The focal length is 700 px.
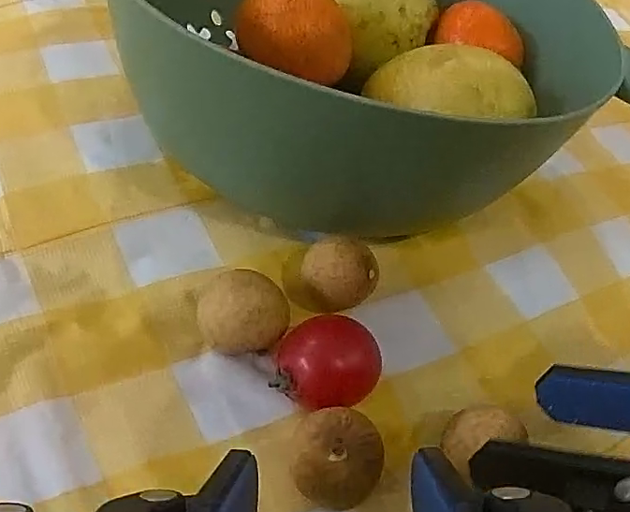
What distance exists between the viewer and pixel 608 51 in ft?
0.790

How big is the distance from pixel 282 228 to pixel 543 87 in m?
0.126

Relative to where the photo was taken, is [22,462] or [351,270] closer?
[22,462]

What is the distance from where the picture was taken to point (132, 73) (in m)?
0.213

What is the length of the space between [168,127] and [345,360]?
0.303ft

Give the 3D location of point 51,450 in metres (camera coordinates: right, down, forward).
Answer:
(-0.072, 0.052, 0.176)

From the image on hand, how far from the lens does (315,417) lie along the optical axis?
18.1cm

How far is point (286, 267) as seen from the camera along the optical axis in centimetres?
23.5

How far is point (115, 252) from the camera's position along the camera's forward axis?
0.224 meters

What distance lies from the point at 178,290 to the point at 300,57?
9.0 centimetres

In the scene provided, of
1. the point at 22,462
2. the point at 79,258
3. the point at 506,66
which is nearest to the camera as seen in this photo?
the point at 22,462

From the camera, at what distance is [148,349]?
0.203 meters

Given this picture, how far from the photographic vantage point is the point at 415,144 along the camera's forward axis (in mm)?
184

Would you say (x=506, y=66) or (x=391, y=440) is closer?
(x=391, y=440)

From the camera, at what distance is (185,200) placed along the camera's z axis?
24.4cm

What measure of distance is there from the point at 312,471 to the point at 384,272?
9.1 centimetres

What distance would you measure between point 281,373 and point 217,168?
6.8cm

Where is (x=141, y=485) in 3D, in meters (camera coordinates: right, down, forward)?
(-0.047, 0.061, 0.177)

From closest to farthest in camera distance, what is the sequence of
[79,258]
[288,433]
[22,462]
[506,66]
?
[22,462], [288,433], [79,258], [506,66]

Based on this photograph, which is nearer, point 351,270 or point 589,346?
point 351,270

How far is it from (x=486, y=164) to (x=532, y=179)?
0.363ft

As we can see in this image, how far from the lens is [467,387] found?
222 millimetres

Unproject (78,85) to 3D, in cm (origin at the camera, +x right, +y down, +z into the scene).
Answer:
(-9.8, -7.1, 27.4)
